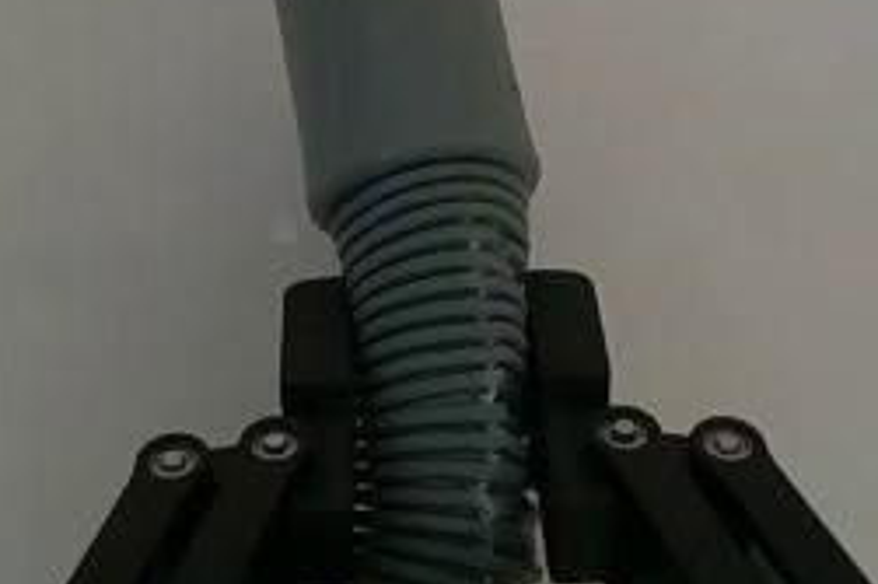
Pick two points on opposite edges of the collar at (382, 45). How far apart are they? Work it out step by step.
True size ≈ 2.8 cm
Edge pixels: (287, 63), (504, 24)
Size in pixels = sqrt((504 - 287)^2 + (63 - 24)^2) = 220 px
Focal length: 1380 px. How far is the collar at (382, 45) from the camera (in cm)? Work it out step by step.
Distance = focal length * true size / size in pixels = 1380 * 2.8 / 220 = 17.6 cm
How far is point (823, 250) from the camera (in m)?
0.17
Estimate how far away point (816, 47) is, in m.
0.18
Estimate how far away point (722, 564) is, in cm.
13.8
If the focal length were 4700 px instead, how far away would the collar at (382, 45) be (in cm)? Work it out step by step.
Distance = focal length * true size / size in pixels = 4700 * 2.8 / 220 = 59.8 cm
